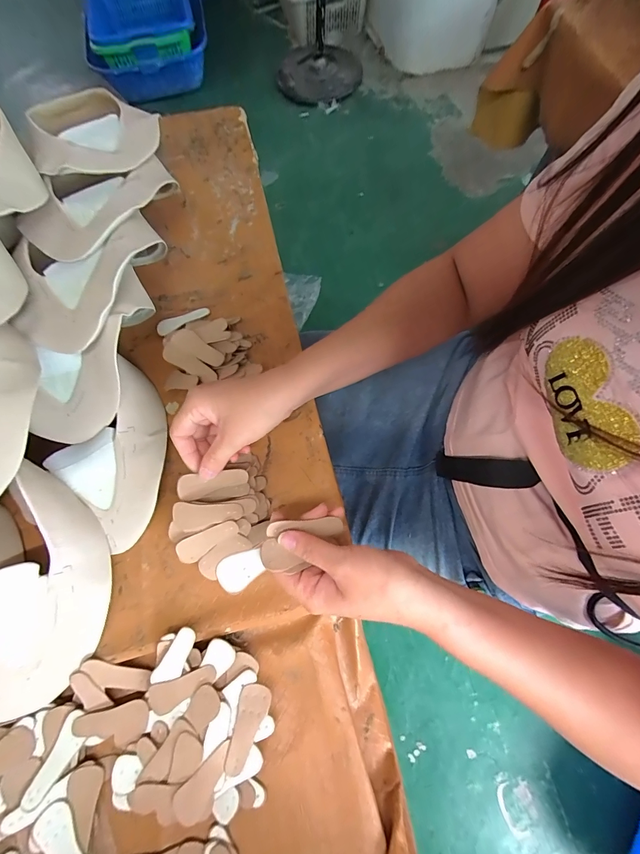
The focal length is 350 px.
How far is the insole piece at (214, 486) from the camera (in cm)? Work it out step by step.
Endpoints: (176, 490), (248, 481)
Physical span ≈ 6.5 cm
Span in pixels = sqrt((248 - 176)^2 + (490 - 481)^2) = 73 px
Distance from the camera = focal length * physical span / span in pixels = 350 * 6.5 / 73 = 31.2 cm
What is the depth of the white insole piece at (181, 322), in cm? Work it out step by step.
Endpoints: (157, 333), (208, 308)
Physical span ≈ 6.5 cm
Span in pixels = sqrt((208 - 157)^2 + (333 - 308)^2) = 57 px
Distance from the camera = focal length * physical span / span in pixels = 350 * 6.5 / 57 = 39.9 cm
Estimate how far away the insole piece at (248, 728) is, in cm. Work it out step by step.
Endpoints: (257, 683), (236, 775)
Physical span ≈ 7.5 cm
Span in pixels = sqrt((257 - 236)^2 + (775 - 683)^2) = 94 px
Distance from the camera = focal length * physical span / span in pixels = 350 * 7.5 / 94 = 27.9 cm
